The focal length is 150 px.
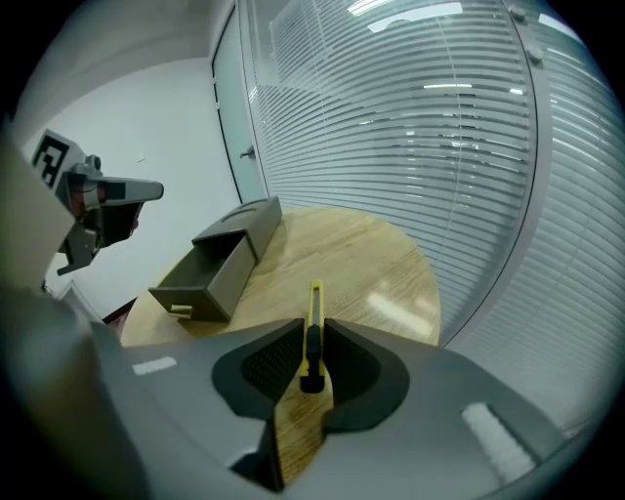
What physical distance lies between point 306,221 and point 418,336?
0.34 meters

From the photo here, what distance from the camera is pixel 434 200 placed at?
29.1 cm

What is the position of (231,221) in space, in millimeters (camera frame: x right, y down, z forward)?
(-161, -52, 265)

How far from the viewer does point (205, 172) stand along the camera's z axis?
1255mm

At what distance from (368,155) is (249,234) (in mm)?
377

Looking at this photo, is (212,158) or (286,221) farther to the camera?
(212,158)

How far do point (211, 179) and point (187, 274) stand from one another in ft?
5.40

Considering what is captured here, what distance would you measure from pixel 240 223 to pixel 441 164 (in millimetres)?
436

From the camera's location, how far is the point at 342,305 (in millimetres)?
155

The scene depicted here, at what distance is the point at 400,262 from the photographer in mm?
201

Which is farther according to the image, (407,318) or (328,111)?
(328,111)

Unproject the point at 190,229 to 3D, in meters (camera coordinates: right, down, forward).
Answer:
(-1.376, -0.198, 1.363)

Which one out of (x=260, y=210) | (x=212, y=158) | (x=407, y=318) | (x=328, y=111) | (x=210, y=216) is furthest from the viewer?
(x=210, y=216)

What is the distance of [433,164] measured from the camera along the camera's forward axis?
0.26 m

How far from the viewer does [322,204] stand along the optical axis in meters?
0.59

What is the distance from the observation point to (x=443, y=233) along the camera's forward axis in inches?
11.96

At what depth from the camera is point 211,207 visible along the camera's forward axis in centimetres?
142.5

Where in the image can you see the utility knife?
(315, 307)
